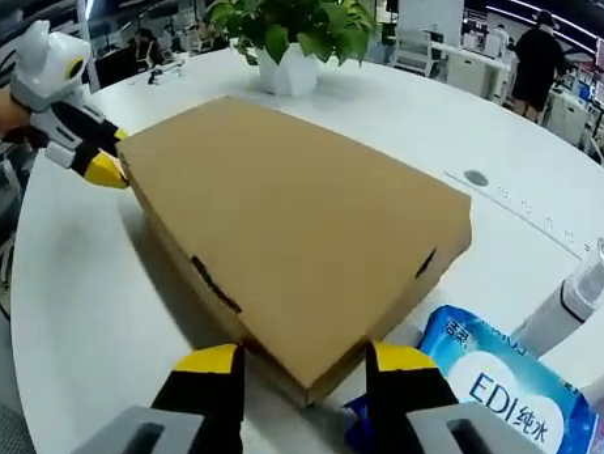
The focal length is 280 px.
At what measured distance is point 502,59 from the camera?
3181 millimetres

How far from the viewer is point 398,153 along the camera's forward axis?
1.238 feet

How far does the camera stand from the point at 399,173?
16.7 centimetres

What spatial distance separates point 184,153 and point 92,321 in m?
0.175

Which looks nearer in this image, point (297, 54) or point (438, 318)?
point (438, 318)

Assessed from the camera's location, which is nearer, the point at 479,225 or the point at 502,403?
the point at 502,403

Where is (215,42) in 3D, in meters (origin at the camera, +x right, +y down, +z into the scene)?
(-1.861, -3.935, 4.715)

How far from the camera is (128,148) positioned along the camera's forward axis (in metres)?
0.222

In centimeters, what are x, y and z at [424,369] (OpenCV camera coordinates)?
(4.3, 5.0, 8.1)

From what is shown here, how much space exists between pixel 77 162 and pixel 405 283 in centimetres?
28.0

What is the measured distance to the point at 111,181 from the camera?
21.6cm

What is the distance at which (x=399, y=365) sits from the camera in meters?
0.085

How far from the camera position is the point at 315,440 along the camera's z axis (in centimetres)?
13.3

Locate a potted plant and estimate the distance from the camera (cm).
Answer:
(283,28), 41.0 cm

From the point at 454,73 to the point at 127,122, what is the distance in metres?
2.951

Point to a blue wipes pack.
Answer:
(524,407)

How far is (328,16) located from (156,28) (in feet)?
21.666

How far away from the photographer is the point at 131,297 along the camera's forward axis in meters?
0.208

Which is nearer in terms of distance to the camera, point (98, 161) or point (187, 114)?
point (98, 161)

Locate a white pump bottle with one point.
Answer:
(577, 296)
